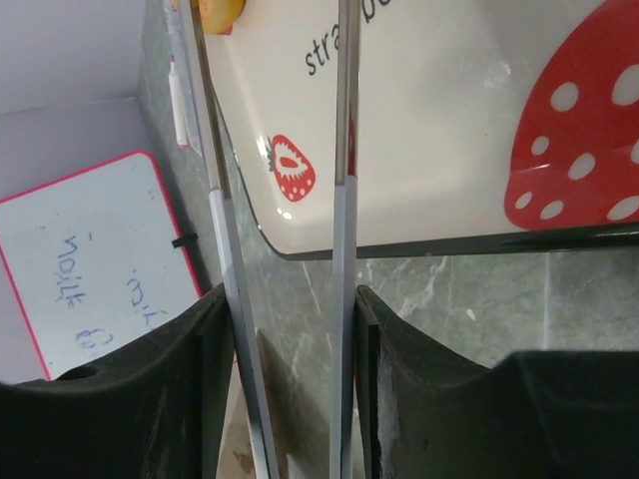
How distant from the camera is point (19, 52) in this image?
52.7 centimetres

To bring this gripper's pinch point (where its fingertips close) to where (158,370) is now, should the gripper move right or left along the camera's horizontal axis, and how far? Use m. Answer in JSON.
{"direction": "left", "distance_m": 0.019}

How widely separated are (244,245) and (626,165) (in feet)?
1.243

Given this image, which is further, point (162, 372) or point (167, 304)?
point (167, 304)

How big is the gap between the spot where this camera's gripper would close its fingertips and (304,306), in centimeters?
21.4

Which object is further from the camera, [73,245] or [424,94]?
[73,245]

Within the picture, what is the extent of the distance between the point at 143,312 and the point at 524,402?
2.356 feet

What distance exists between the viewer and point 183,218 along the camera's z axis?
0.687m

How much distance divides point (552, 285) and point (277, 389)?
1.409ft

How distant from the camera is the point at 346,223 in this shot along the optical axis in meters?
0.125

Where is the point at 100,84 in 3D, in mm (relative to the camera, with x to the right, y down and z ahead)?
(-355, -251, 688)

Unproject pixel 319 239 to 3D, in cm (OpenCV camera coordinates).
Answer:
(-0.1, 0.0, 27.1)

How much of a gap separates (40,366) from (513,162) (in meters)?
0.798

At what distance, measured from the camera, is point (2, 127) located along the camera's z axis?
0.698 metres

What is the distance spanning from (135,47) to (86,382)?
656mm

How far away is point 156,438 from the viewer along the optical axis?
0.067 m

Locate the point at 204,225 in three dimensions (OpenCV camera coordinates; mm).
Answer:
(-159, -20, 595)

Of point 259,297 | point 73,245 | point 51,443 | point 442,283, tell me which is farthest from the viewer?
point 73,245

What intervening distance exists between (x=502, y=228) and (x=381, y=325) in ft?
0.214

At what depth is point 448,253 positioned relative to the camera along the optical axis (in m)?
0.162

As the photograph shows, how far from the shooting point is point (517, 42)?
12.8 cm

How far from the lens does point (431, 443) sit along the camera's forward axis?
56mm

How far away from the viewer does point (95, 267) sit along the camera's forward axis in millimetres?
676

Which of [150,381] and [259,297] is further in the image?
[259,297]

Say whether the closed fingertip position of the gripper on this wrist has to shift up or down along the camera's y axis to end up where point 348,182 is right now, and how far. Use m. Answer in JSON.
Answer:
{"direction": "up", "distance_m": 0.034}

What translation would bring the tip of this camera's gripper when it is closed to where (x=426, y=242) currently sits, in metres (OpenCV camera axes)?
(0.051, -0.017, 0.023)

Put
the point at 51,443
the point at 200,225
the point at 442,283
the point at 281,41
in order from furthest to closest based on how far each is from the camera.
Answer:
the point at 200,225
the point at 281,41
the point at 442,283
the point at 51,443
